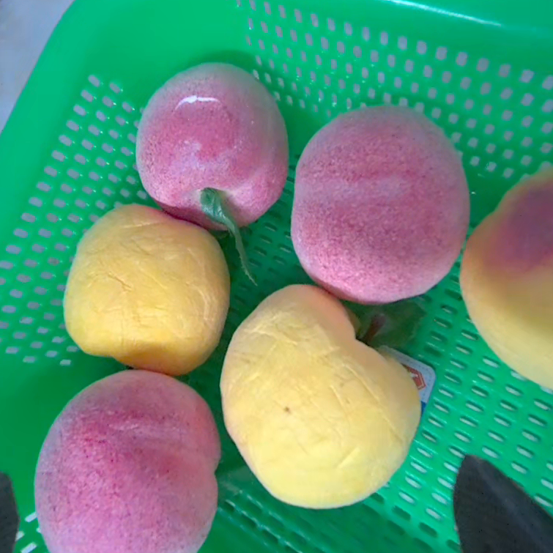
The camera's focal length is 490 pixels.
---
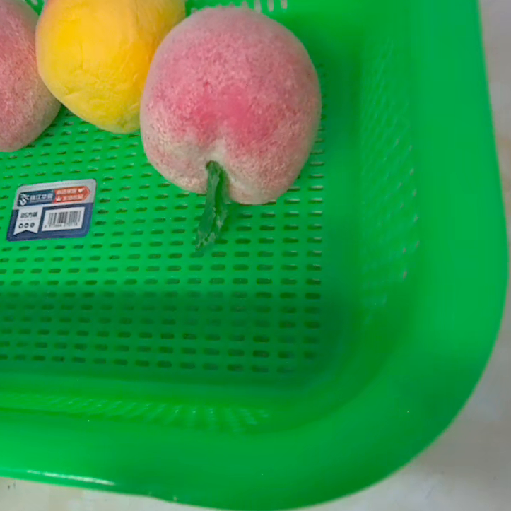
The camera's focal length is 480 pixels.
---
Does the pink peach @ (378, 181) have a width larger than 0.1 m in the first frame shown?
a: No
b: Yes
a
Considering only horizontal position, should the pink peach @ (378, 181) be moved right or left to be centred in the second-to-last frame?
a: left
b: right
a
